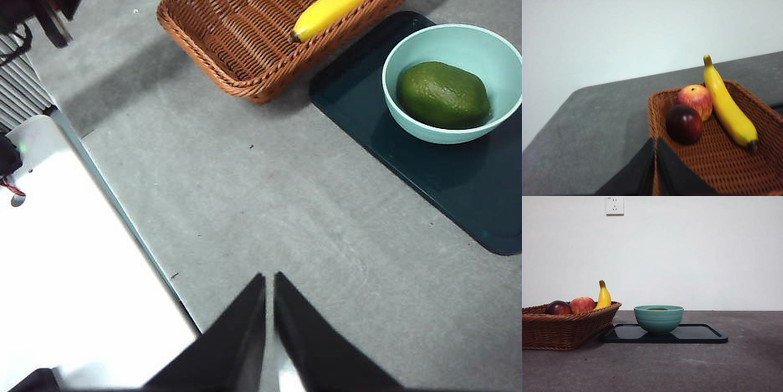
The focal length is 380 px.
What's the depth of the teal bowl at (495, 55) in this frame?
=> about 34.7 cm
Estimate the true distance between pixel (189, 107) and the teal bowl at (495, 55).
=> about 32.5 cm
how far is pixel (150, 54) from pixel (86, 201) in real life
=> about 21.5 cm
